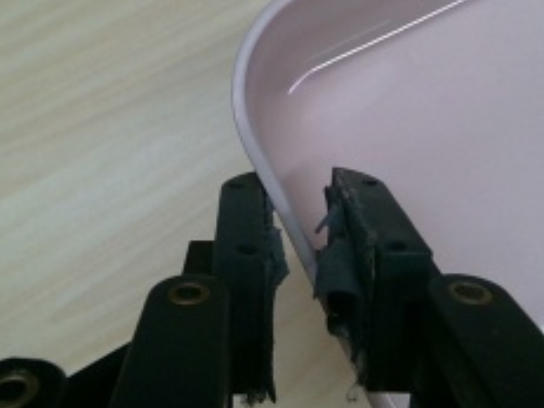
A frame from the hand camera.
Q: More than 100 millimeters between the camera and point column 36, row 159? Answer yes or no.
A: Yes
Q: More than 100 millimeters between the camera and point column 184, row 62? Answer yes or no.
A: Yes
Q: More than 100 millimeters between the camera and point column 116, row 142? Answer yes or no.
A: Yes
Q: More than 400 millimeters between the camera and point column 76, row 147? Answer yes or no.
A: No
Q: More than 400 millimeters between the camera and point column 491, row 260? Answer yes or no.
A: No
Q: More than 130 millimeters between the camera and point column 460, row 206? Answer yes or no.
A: Yes
